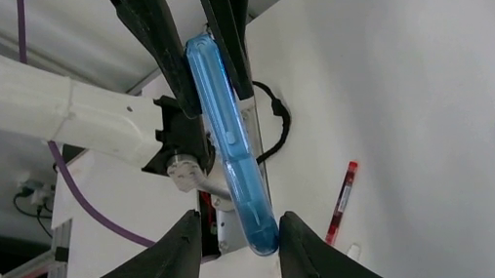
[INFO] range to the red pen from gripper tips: 29.8cm.
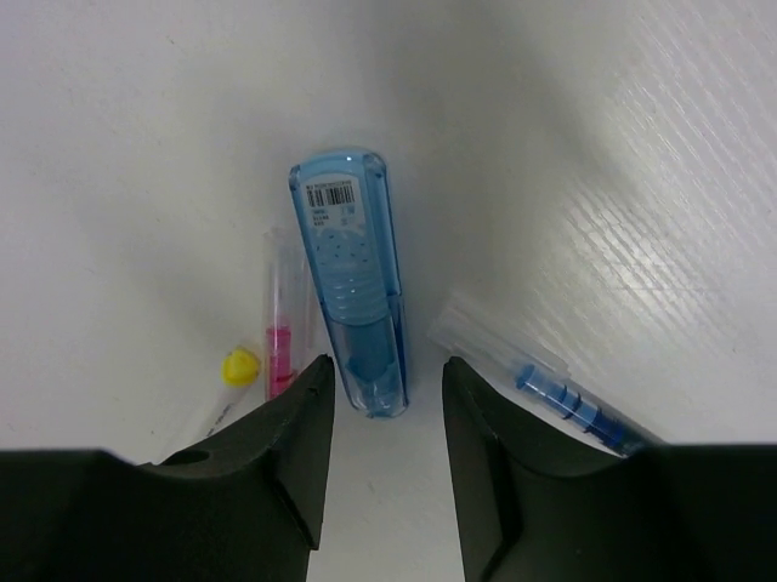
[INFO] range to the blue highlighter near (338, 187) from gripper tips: 5.7cm.
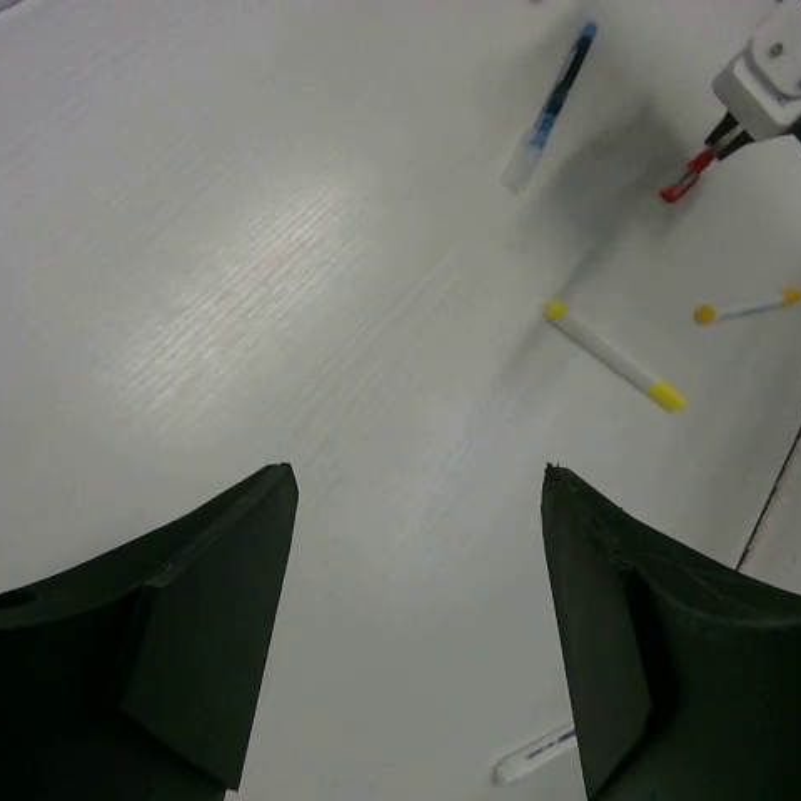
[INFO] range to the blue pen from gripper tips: 30.3cm.
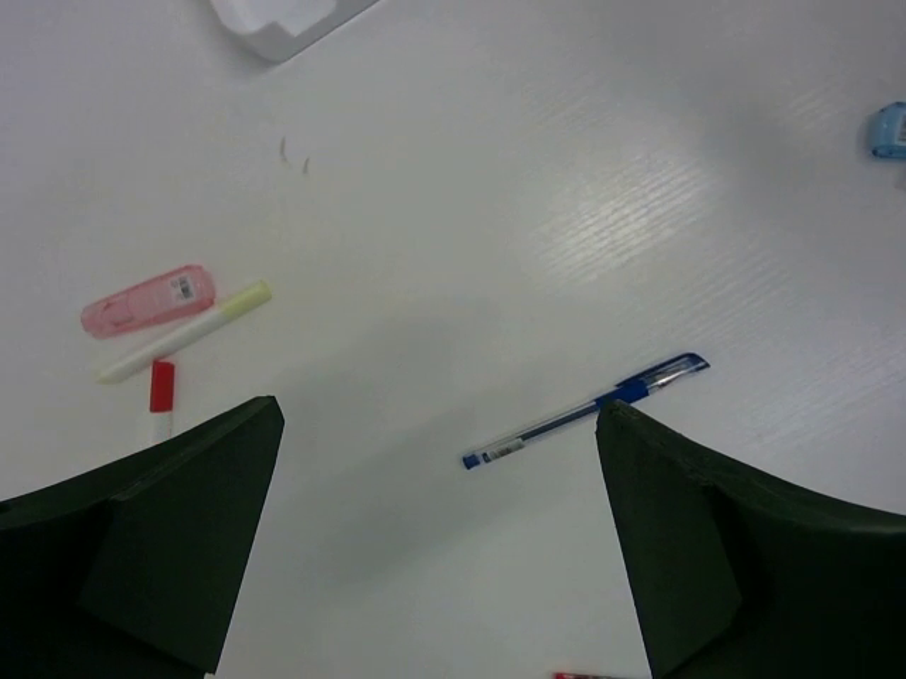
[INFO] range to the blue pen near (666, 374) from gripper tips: 20.3cm.
